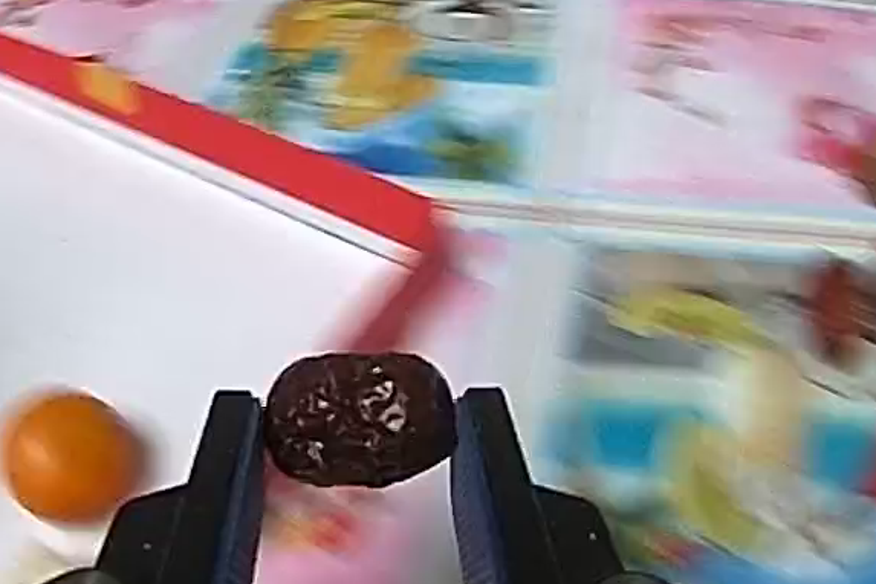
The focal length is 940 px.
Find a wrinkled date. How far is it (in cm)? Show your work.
Pixel: (347, 421)
Edge pixels: (360, 355), (360, 485)
Size in the image = 485 - 355 = 130 px
Physical size ~ 1.7 cm
Distance from the camera = focal length * physical size / size in the image = 940 * 1.7 / 130 = 12.3 cm
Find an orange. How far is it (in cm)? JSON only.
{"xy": [68, 456], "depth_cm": 18.8}
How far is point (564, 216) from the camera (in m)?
0.266
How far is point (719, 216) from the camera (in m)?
0.256
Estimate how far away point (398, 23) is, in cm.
36.1
